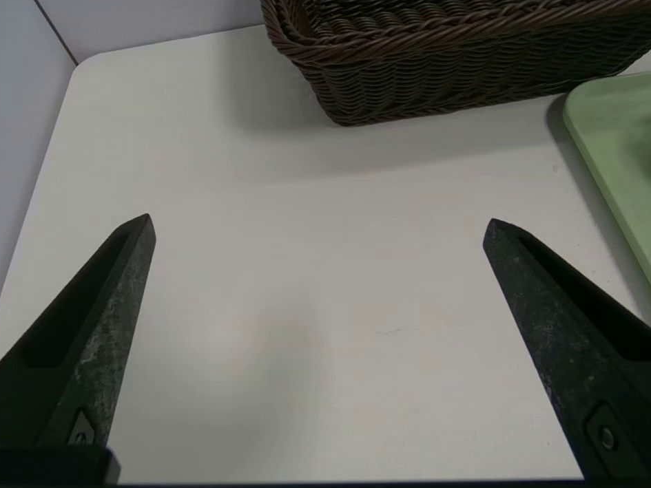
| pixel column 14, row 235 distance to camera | 33.7 cm |
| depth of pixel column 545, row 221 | 30.4 cm |
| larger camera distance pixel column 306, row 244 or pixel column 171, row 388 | Pixel column 306, row 244 |
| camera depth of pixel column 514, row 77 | 33.1 cm |
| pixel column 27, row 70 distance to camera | 37.6 cm |
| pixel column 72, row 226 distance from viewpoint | 33.5 cm |
